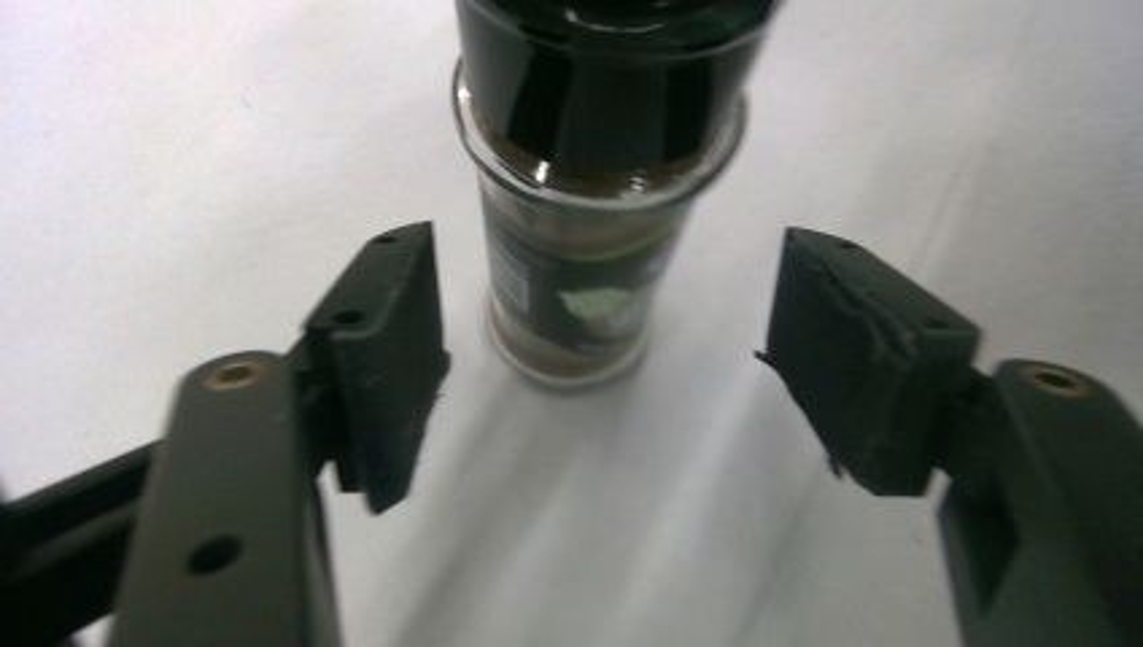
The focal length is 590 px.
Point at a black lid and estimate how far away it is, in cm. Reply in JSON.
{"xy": [602, 76], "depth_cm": 6.0}
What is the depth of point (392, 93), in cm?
18.3
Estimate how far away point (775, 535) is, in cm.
13.2
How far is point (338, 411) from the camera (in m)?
0.071
